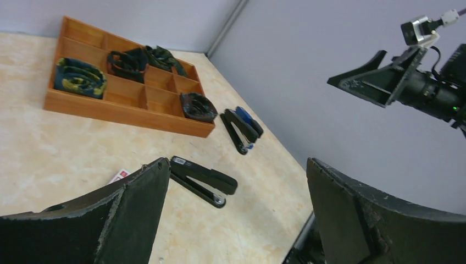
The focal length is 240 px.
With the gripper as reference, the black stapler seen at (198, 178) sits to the left.
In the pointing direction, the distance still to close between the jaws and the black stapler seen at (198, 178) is 15.4 cm.
